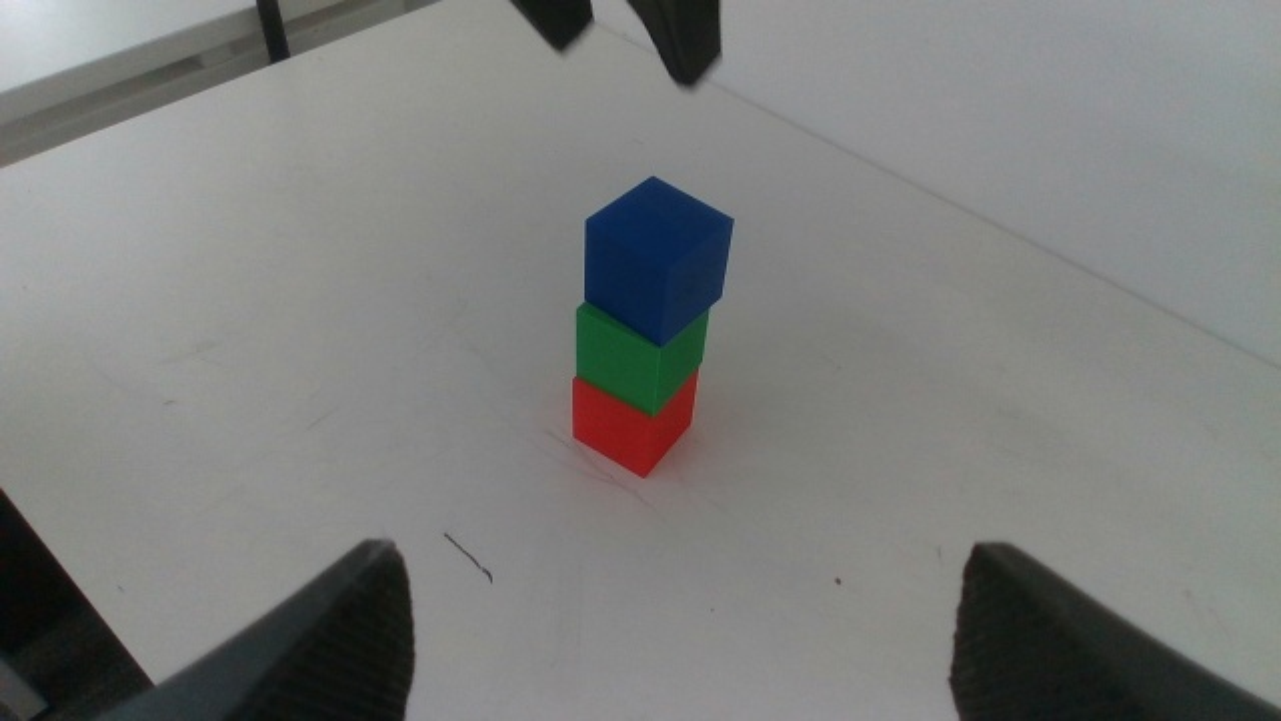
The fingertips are 31.6 cm off the tabletop.
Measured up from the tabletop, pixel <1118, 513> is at 0.0 cm.
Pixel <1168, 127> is 12.6 cm above the tabletop.
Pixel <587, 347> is 8.8 cm above the tabletop.
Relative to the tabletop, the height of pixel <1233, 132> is 14.0 cm.
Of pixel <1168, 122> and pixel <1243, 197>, pixel <1243, 197> is lower.
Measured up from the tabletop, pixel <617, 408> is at 5.2 cm.
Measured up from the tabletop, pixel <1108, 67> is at 14.8 cm.
